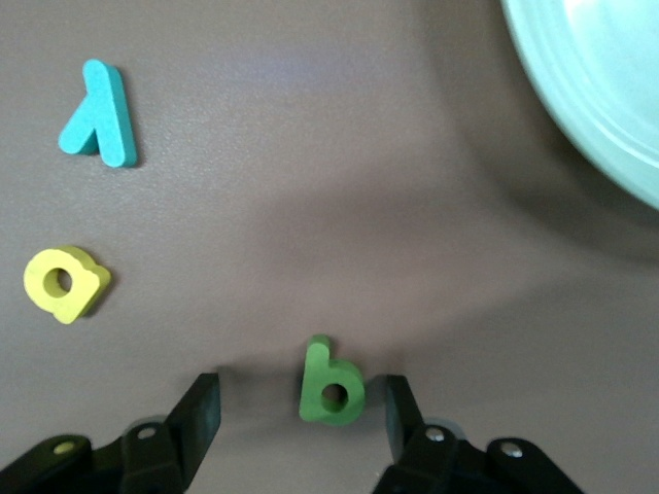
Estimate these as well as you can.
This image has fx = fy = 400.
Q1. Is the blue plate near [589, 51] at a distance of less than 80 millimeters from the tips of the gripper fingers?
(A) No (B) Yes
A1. A

